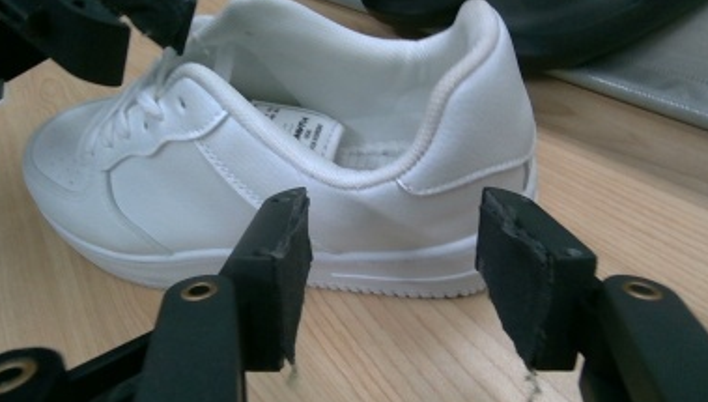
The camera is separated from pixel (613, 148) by 0.196 m.
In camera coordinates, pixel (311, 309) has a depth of 0.186 m.
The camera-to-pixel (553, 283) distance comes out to 0.066 m.
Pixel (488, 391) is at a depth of 0.148 m.
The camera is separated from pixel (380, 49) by 0.168 m.
